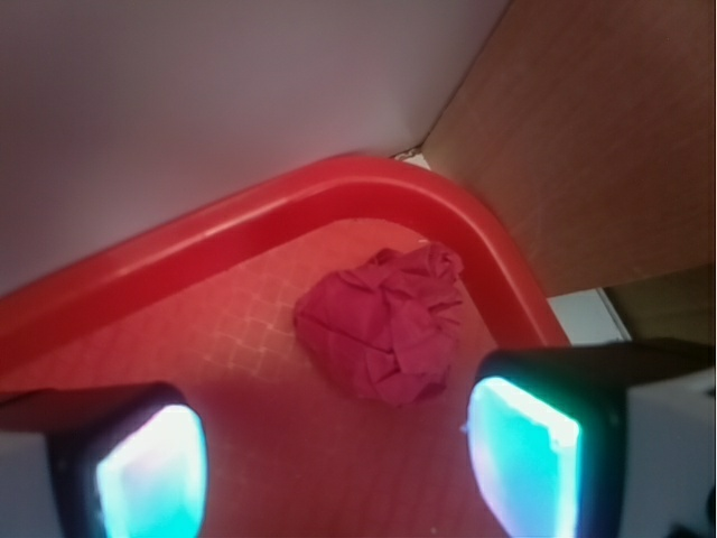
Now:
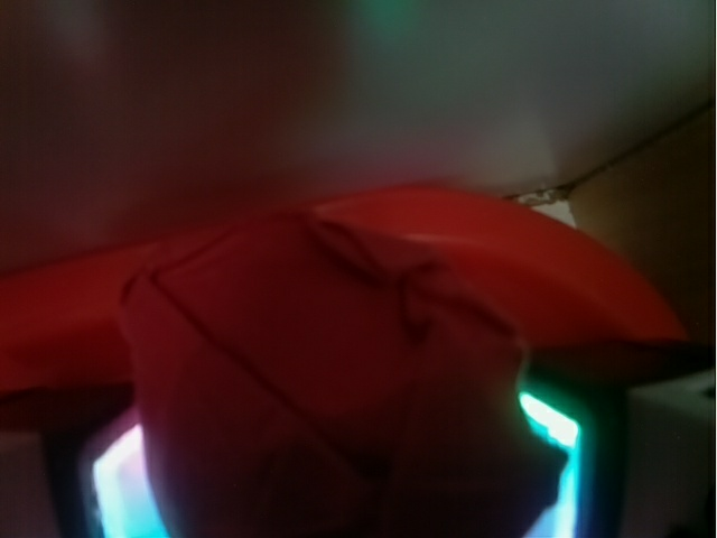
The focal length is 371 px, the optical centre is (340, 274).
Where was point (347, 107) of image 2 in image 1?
[289, 136]
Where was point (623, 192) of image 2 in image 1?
[439, 140]
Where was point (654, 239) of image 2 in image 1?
[456, 159]
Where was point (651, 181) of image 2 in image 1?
[446, 131]
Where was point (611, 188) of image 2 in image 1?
[435, 140]
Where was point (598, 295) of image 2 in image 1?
[421, 189]
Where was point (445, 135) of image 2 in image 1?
[330, 137]
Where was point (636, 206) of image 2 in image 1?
[445, 145]
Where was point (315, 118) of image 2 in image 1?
[279, 142]
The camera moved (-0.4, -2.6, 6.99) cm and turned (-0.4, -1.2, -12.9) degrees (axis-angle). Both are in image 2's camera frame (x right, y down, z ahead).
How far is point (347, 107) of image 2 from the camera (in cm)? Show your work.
In image 1: (289, 136)
Lens distortion: small
With the camera's turn undone = (289, 136) rotated by (0.4, 1.2, 12.9) degrees = (329, 126)
Disparity in y = 126 - 107 = 19 px
Pixels from centre = 126 - 274 = -148 px
Depth = (focal length * move down - pixels from centre * move ahead) / disparity = (371 * (-2.6) - (-148) * 6.99) / 19 = (-964.6 - (-1034.52)) / 19 = 69.92 / 19 = 3.7 cm
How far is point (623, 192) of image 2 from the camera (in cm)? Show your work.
In image 1: (439, 140)
Lens distortion: too large to triangulate
Estimated depth ≈ 6.8 cm
